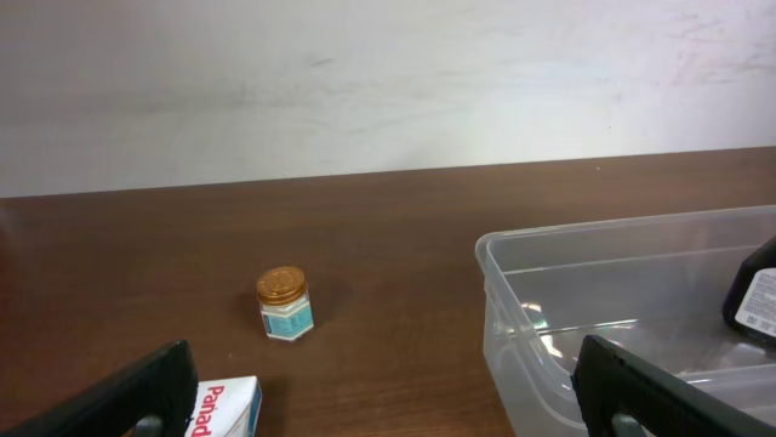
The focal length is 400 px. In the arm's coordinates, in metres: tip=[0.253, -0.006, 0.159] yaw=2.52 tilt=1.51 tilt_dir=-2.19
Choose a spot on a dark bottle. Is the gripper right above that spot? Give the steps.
Dark bottle: at (749, 302)
Going straight down, the gripper lands: below the picture
Gap right in the picture ≈ 0.270 m
Gap up in the picture ≈ 0.162 m
Picture right, in the arm's axes = (cos(yaw), sin(yaw)) = (cos(2.52), sin(2.52)) = (-0.813, 0.582)
Picture up, in the arm's axes = (-sin(yaw), cos(yaw)) = (-0.582, -0.813)
Move = gap right × picture right + gap up × picture up = 0.270 × (-0.813, 0.582) + 0.162 × (-0.582, -0.813) = (-0.314, 0.025) m
New position = tip + move = (0.253, -0.006) + (-0.314, 0.025) = (-0.061, 0.019) m
Distance to move = √((-0.314)² + 0.025²) = 0.315 m
Lined up (within 0.02 m)? 0.315 ≥ 0.02, so no
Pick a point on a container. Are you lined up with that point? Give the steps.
Container: at (281, 284)
Going straight down, the gripper lands: below the picture
Gap right in the picture ≈ -0.089 m
Gap up in the picture ≈ 0.179 m
Picture right, in the arm's axes = (cos(yaw), sin(yaw)) = (cos(2.52), sin(2.52)) = (-0.813, 0.582)
Picture up, in the arm's axes = (-sin(yaw), cos(yaw)) = (-0.582, -0.813)
Move = gap right × picture right + gap up × picture up = -0.089 × (-0.813, 0.582) + 0.179 × (-0.582, -0.813) = (-0.032, -0.197) m
New position = tip + move = (0.253, -0.006) + (-0.032, -0.197) = (0.221, -0.203) m
Distance to move = √((-0.032)² + (-0.197)²) = 0.200 m
Lined up (within 0.02 m)? 0.200 ≥ 0.02, so no
